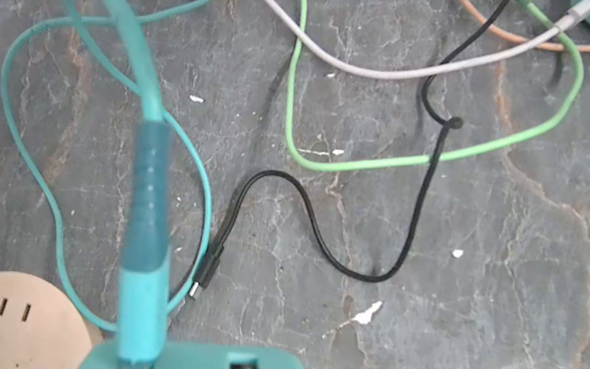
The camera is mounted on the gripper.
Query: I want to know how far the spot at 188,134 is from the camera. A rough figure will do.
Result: approximately 30cm
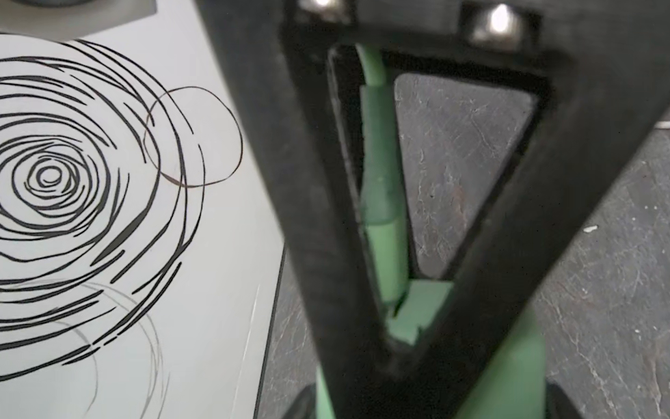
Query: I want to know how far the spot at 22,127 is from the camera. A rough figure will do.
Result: approximately 51cm
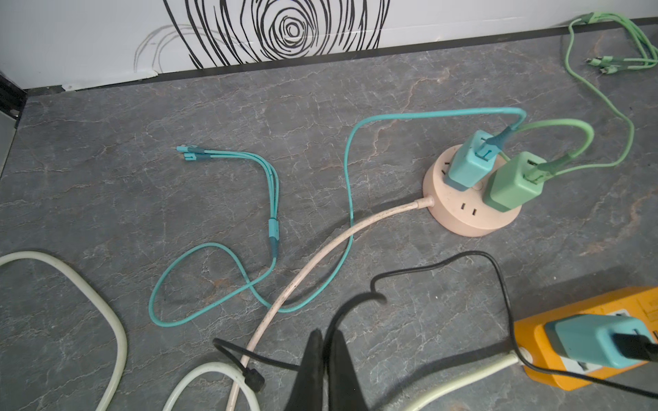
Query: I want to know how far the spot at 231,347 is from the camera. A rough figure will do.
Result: approximately 21cm
